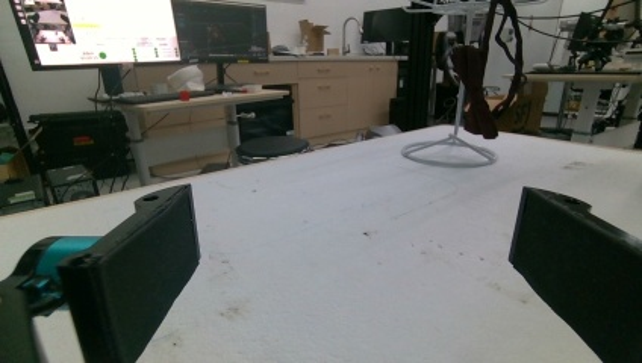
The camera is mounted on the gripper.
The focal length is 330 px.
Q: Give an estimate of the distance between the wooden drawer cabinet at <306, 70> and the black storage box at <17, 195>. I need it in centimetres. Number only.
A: 223.8
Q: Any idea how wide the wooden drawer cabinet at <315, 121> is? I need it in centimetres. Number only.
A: 25.9
